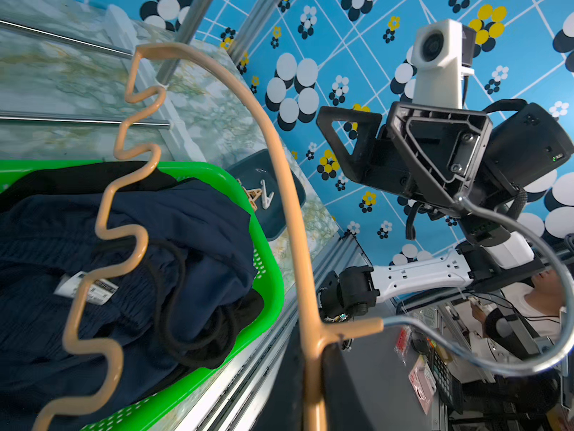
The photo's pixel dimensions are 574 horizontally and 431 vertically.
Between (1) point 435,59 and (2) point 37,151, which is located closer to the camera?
(1) point 435,59

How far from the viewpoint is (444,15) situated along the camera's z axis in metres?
0.54

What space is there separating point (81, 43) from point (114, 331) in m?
0.51

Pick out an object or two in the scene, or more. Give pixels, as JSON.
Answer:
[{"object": "bare tan hanger", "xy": [298, 242]}, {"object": "dark tray", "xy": [280, 209]}]

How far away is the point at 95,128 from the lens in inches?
16.73

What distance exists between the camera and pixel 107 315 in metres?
0.22

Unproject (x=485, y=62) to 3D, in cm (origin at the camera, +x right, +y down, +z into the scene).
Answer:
(47.9, -34.6, 52.3)

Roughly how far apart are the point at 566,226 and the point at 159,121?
0.95 m

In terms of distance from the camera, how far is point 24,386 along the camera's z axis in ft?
0.65

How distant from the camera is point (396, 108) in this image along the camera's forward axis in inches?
5.36

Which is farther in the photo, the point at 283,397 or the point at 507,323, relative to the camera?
the point at 507,323

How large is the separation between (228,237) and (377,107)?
59.0cm

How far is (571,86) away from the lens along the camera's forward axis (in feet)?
1.50

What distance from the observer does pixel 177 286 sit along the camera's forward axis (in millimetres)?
260

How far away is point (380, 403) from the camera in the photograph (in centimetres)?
58.5

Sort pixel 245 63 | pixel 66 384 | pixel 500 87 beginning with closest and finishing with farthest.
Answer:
1. pixel 66 384
2. pixel 500 87
3. pixel 245 63

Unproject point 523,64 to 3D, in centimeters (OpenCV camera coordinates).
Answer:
(54.3, -32.4, 48.9)

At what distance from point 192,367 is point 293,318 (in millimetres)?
296
